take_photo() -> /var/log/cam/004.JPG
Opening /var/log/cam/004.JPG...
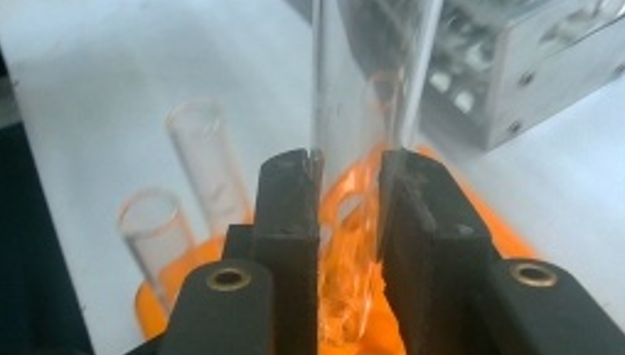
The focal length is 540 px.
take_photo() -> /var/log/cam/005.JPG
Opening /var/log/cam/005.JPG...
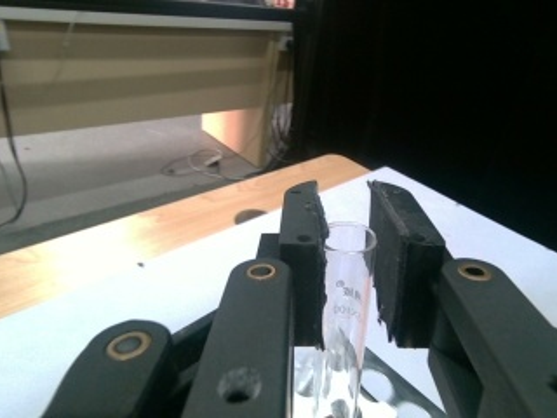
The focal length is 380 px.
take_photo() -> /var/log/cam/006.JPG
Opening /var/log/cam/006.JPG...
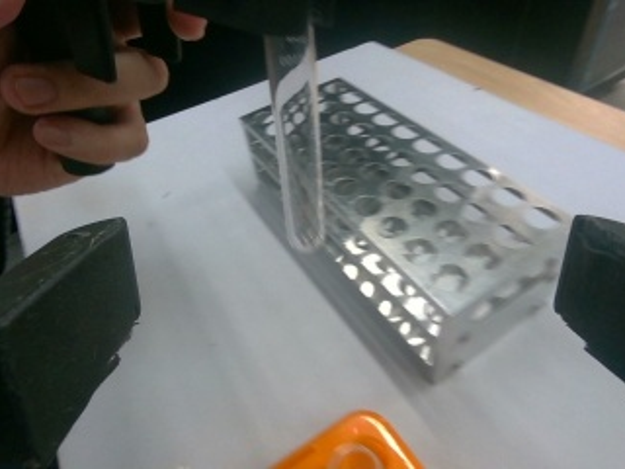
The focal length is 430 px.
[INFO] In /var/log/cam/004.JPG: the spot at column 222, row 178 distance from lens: 15 centimeters
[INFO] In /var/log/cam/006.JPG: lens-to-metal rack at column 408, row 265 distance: 22 centimeters
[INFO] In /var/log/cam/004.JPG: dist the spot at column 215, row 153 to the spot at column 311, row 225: 7 centimeters
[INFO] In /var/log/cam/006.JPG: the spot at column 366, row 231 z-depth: 25 centimeters
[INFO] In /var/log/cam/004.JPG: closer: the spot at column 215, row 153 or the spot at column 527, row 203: the spot at column 215, row 153
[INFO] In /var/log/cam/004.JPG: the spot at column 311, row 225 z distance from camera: 8 centimeters
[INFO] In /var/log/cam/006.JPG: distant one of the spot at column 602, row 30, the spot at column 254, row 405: the spot at column 602, row 30
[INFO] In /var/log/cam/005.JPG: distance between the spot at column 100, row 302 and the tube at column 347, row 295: 27 centimeters
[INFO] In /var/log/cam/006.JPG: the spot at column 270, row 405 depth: 25 centimeters
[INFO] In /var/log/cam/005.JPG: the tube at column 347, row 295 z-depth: 9 centimeters
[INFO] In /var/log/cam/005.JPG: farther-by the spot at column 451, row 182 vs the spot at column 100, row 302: 85 centimeters
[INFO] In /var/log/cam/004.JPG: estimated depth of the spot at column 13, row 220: 36 centimeters
